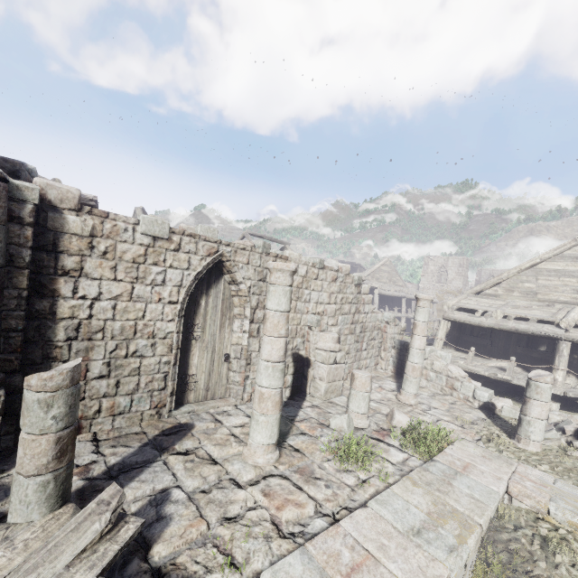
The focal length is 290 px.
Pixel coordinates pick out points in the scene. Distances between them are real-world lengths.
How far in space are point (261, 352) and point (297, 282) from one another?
4.18 m

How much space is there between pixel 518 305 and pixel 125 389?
1601 centimetres

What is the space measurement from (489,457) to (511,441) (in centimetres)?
238

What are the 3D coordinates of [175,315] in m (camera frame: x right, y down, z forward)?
(-2.72, 0.64, 6.94)

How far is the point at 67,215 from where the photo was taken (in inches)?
211

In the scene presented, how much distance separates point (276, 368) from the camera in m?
5.69

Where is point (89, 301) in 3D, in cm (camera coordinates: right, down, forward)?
(-397, 24, 577)

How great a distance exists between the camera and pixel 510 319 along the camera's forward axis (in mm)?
12633

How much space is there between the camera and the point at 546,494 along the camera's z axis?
5.66 meters

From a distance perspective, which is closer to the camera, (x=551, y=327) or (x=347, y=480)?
(x=347, y=480)

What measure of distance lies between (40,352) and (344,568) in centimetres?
599

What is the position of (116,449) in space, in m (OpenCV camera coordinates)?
(-3.33, 3.10, 5.60)

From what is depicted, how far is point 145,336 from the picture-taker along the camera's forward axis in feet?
21.5

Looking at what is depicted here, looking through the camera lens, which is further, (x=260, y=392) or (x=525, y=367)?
(x=525, y=367)

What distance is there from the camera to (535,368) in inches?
523

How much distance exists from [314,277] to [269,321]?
15.7 feet

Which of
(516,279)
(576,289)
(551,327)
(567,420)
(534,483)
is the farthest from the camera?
(516,279)

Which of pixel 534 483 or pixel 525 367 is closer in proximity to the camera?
pixel 534 483

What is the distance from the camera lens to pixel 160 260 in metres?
6.58

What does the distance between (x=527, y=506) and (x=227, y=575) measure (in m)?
5.89

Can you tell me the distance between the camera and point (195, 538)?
154 inches

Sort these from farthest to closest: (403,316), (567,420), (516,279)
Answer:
(403,316) → (516,279) → (567,420)

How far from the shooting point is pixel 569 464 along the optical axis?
284 inches
